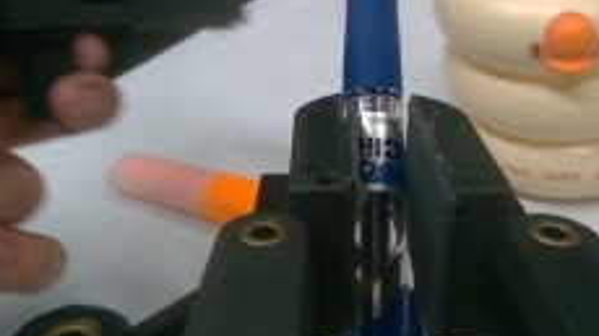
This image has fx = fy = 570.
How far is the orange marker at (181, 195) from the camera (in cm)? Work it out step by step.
Actual span: about 2.5 cm
Endpoints: (178, 212), (187, 166)
Apparent span = sqrt((187 - 178)^2 + (212 - 166)^2) = 47 px
Distance = focal length * actual span / apparent span = 570 * 2.5 / 47 = 30.3 cm
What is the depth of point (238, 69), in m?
0.429
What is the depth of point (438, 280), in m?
0.073
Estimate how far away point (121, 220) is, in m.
0.319
